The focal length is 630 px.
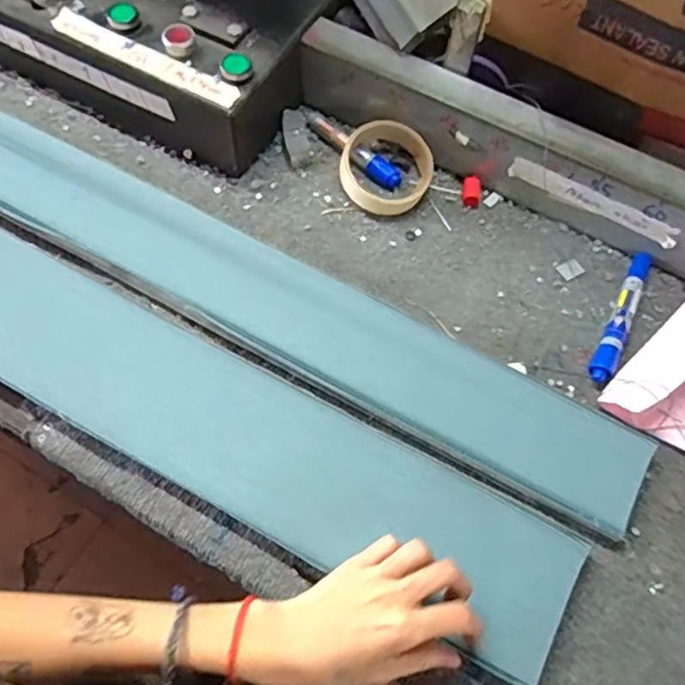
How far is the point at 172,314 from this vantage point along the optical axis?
1.780 ft

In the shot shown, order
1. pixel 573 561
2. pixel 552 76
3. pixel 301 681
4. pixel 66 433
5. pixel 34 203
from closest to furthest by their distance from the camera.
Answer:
1. pixel 301 681
2. pixel 573 561
3. pixel 66 433
4. pixel 34 203
5. pixel 552 76

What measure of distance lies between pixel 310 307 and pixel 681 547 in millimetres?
340

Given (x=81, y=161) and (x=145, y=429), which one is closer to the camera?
(x=145, y=429)

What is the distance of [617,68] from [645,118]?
0.061 meters

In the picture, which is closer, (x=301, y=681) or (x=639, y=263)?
(x=301, y=681)

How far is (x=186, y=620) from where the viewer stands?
378 mm

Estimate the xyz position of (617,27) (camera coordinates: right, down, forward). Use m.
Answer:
(0.227, -0.259, 0.519)

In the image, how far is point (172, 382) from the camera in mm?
488

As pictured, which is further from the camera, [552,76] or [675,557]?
[552,76]

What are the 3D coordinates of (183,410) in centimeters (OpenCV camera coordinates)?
(-12.2, 5.2, 48.1)

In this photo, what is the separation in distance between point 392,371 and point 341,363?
43 mm

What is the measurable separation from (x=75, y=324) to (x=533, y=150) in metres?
0.410

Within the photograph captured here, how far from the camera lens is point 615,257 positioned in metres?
0.583

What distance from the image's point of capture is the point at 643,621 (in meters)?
0.444

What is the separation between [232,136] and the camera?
0.562 metres

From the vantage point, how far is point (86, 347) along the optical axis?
48.9 cm

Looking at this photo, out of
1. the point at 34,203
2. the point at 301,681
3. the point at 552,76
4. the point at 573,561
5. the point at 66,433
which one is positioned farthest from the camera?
the point at 552,76

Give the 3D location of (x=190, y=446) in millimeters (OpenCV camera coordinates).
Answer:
(-113, 78, 471)

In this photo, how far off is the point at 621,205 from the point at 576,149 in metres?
0.063

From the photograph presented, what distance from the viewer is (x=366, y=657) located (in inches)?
14.50

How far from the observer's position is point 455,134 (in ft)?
1.877

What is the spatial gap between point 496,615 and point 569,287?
0.952 feet
